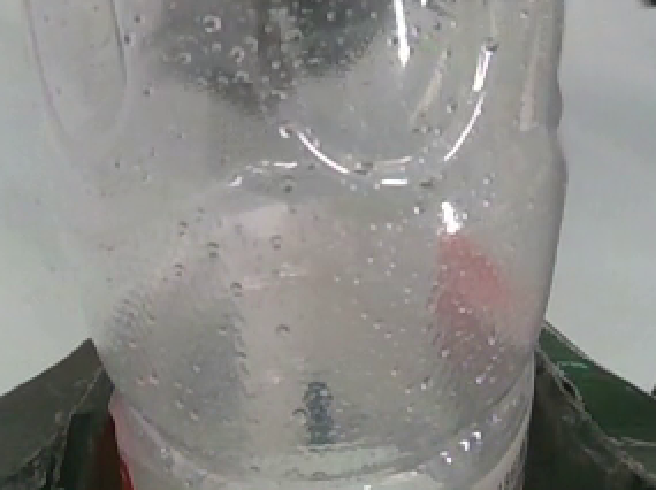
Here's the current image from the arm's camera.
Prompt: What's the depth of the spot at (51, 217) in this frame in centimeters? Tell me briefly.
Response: Maybe 44.6 cm.

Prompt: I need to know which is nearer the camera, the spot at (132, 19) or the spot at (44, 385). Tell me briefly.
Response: The closer one is the spot at (132, 19).

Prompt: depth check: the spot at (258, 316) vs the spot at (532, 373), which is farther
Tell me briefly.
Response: That would be the spot at (532, 373).

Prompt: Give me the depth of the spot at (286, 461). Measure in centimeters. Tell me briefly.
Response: 8.5 cm from the camera.

